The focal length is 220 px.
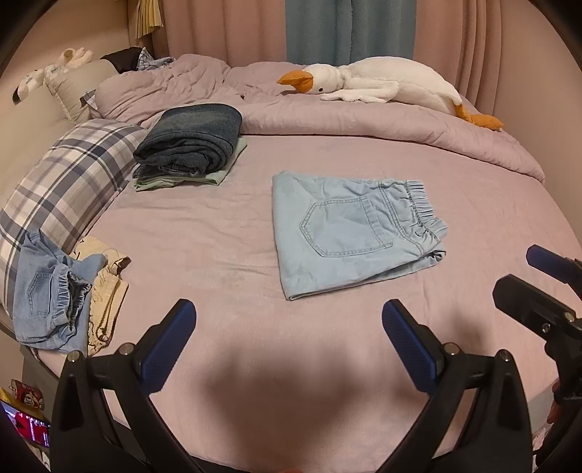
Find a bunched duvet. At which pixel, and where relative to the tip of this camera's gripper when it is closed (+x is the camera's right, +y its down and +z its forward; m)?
(364,124), offset (0.190, -0.328, 0.373)

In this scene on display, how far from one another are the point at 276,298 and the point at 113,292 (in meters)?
0.240

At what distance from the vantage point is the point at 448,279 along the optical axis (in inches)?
9.80

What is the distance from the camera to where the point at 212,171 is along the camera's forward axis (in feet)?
1.343

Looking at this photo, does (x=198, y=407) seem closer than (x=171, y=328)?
No

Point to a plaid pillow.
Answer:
(69,182)

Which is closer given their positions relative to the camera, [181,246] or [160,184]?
[181,246]

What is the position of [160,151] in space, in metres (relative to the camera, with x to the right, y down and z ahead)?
(-0.261, -0.169, 0.360)

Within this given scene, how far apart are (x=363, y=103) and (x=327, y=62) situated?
70.6 cm

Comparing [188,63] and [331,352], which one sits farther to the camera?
[188,63]

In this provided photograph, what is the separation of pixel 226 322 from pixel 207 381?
7.4 cm

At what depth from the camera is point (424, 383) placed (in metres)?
0.061

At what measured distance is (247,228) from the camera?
0.325 metres

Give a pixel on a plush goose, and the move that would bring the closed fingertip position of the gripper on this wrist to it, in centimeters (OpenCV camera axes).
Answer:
(378, 86), offset (29.1, -53.6, 44.1)

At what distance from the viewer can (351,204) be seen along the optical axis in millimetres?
311

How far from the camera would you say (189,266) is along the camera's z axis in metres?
0.281

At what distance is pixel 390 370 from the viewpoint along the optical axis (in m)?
0.189

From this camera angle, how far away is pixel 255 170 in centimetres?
43.4

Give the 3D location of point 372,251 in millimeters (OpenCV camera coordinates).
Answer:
(97, 18, 252)

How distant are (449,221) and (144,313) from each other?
1.639 ft

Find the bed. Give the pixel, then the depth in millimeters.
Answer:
[226,233], 320 millimeters
